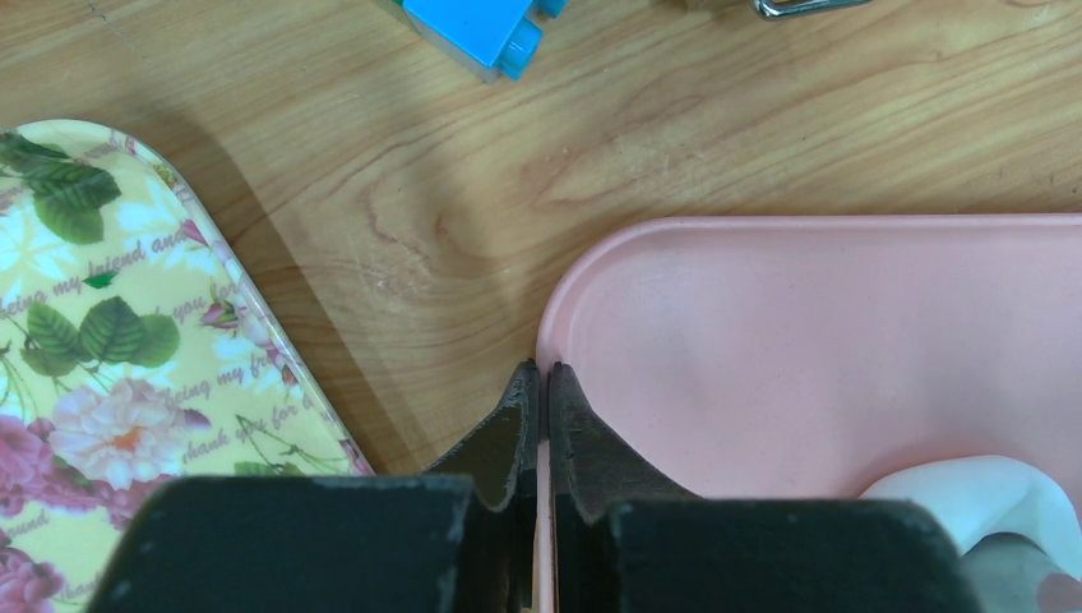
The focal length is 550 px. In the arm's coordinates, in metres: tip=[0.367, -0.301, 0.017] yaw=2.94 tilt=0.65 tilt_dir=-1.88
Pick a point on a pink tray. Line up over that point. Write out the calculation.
Pink tray: at (805, 354)
Where the gripper would land: (545, 374)
Offset right in the picture ≈ 0.075 m
Offset up in the picture ≈ 0.005 m
Picture right, in the arm's axes = (cos(yaw), sin(yaw)) = (cos(2.94), sin(2.94)) = (-0.980, 0.200)
Picture up, in the arm's axes = (-sin(yaw), cos(yaw)) = (-0.200, -0.980)
Move = offset right · picture right + offset up · picture up = 0.075 · (-0.980, 0.200) + 0.005 · (-0.200, -0.980) = (-0.074, 0.010) m
Target = tip + move = (0.367, -0.301) + (-0.074, 0.010) = (0.293, -0.291) m
Distance to move = √((-0.074)² + 0.010²) = 0.075 m
Lined up before moving (within 0.02 m)? 0.075 ≥ 0.02, so no
